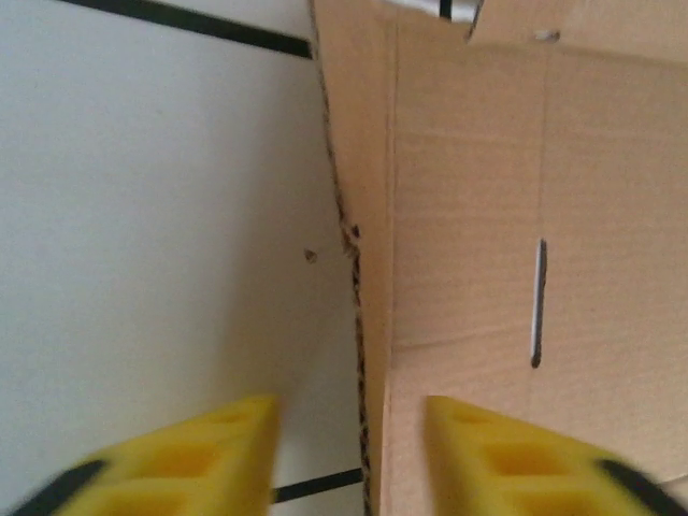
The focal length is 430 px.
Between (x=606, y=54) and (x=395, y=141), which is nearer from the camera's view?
(x=395, y=141)

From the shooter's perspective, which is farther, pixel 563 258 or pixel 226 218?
pixel 563 258

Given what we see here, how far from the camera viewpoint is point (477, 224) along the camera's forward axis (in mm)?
115

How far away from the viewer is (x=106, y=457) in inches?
2.57

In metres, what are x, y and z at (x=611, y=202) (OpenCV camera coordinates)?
(0.089, -0.019, 0.139)

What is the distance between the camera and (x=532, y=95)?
0.12 metres

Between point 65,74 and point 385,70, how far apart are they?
63 millimetres

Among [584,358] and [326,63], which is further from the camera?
[584,358]

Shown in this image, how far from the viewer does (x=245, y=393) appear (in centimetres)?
9.2

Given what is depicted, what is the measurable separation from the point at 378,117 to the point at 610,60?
0.09 m

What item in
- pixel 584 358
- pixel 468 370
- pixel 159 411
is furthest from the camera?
pixel 584 358

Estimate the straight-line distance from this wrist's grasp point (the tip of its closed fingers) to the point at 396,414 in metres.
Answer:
0.02

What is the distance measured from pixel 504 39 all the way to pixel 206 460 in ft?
0.40

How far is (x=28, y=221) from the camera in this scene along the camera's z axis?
7.1 cm

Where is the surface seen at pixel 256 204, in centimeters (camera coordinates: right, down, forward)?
(-1.8, -1.2, 8.8)

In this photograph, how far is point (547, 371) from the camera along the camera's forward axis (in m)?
0.14

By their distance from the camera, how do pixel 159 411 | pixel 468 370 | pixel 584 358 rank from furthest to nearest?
pixel 584 358 > pixel 468 370 > pixel 159 411

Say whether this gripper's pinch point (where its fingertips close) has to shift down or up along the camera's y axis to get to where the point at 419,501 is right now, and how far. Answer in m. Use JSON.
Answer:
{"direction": "down", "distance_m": 0.033}

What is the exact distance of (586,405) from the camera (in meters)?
0.15

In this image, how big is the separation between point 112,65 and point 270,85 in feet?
0.09

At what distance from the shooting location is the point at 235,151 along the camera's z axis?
0.09 m

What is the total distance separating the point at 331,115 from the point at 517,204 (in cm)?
6.2

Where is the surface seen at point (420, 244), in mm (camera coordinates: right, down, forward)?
(20, -4, 108)

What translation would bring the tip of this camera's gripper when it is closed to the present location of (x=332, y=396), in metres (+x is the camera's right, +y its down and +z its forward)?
(-0.004, -0.002, 0.008)

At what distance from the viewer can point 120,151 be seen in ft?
0.25

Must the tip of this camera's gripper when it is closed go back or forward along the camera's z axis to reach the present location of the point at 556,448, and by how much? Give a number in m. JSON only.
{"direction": "back", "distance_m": 0.026}

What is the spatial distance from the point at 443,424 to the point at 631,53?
0.14 metres
